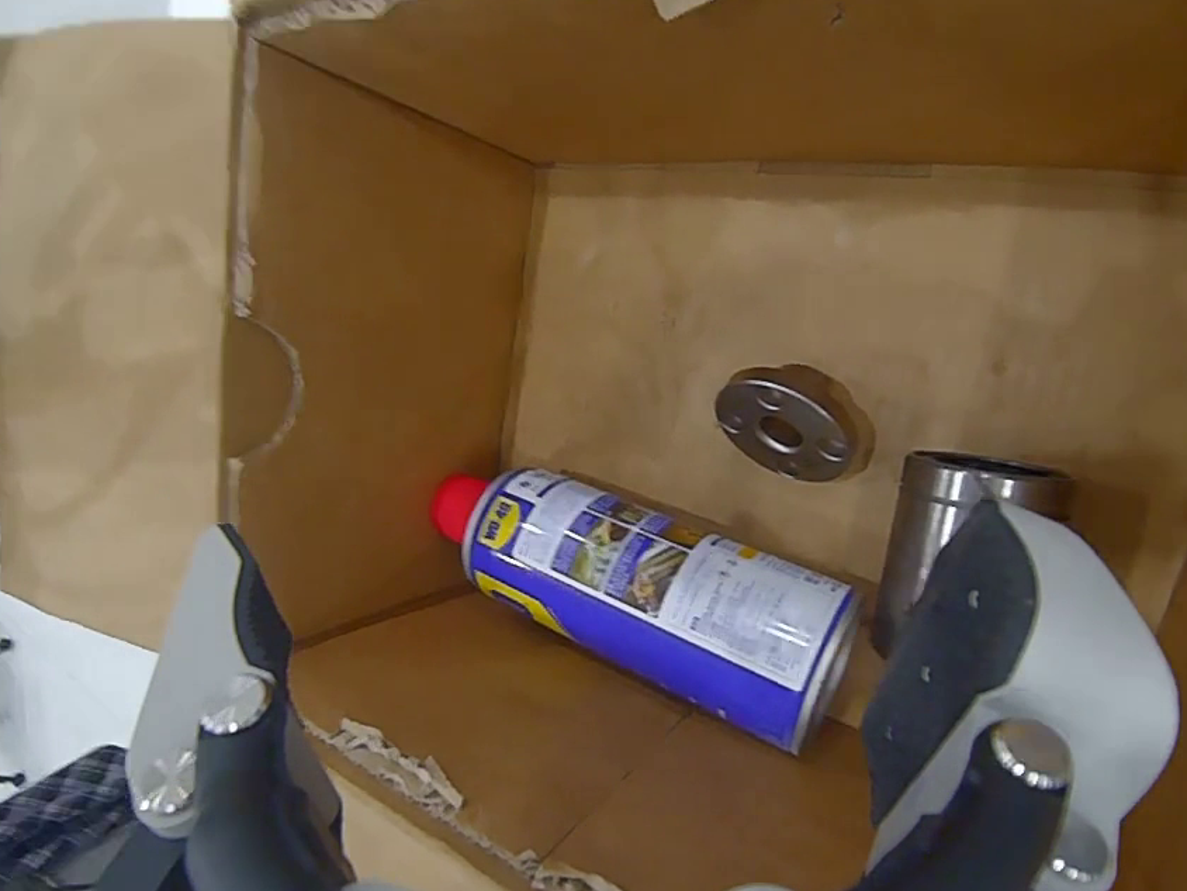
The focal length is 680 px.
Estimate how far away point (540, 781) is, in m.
0.220
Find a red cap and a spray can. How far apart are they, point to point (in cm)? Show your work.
Red cap: pixel (454, 501), depth ≈ 32.9 cm
Spray can: pixel (661, 607), depth ≈ 25.0 cm
Difference across the image ≈ 10.1 cm
Depth difference = 32.9 - 25.0 = 7.9 cm
Straight-line distance = sqrt(difference across the image^2 + depth difference^2) = sqrt(10.1^2 + 7.9^2) = 12.8 cm
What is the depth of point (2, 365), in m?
0.264
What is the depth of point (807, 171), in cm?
25.6
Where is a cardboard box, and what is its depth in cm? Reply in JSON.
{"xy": [986, 58], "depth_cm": 14.6}
